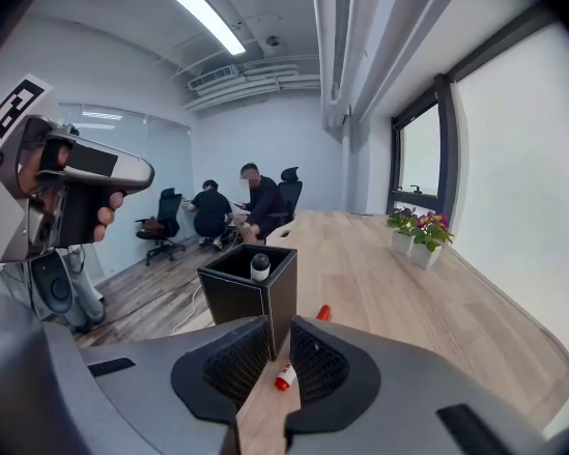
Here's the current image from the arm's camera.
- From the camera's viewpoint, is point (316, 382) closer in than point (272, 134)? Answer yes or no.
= Yes.
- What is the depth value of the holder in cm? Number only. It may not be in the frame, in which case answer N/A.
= 13
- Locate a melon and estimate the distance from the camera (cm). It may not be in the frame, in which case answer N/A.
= N/A
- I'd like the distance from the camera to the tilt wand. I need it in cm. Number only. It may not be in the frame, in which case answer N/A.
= N/A
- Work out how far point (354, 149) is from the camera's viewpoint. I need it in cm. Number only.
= 214
